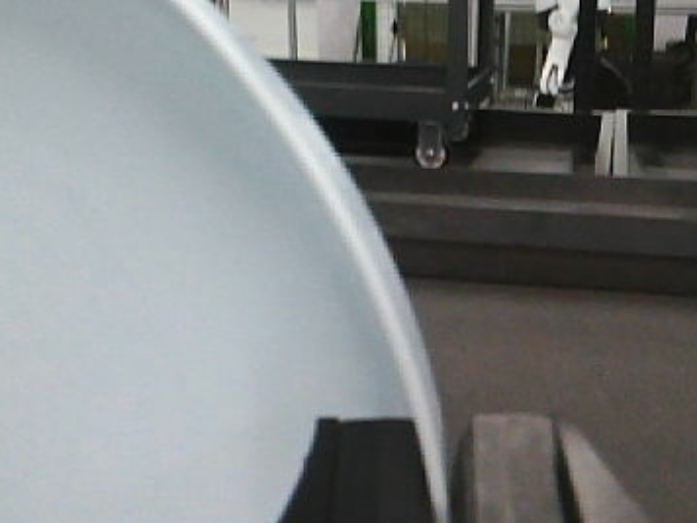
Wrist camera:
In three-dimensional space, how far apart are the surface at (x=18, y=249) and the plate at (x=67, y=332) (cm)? 1.4 centimetres
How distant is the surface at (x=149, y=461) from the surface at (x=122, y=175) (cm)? 4.2 centimetres
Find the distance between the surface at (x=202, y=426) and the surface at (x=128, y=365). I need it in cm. 1.4 centimetres
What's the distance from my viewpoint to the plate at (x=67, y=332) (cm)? 14.6 centimetres
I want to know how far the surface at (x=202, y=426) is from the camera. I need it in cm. 14.2 centimetres
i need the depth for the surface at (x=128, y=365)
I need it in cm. 14.4 centimetres
